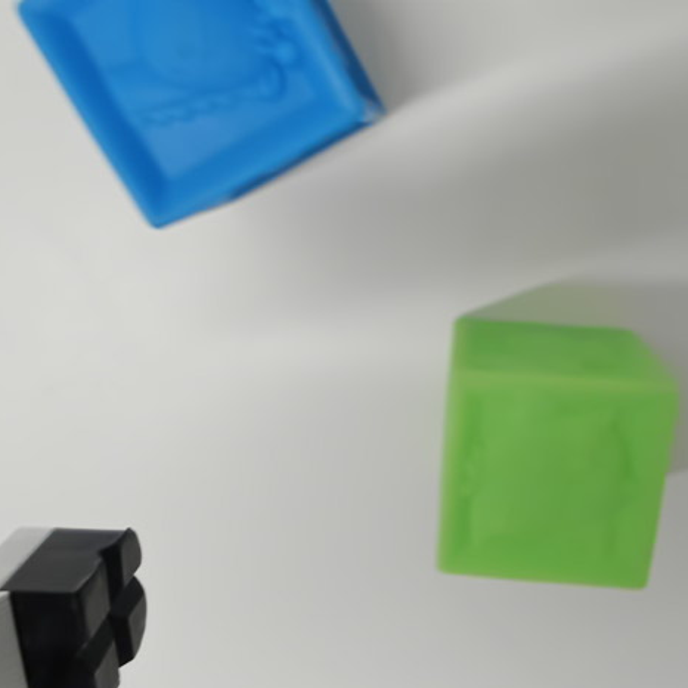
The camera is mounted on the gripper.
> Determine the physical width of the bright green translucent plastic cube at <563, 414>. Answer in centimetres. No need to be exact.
roughly 5 cm
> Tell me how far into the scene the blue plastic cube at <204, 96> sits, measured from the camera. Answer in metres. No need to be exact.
About 0.16 m from the camera.
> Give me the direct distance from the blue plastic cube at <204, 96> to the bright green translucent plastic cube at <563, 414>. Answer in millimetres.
Approximately 107 mm.
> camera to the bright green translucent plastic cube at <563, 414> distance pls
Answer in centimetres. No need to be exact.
Roughly 18 cm.
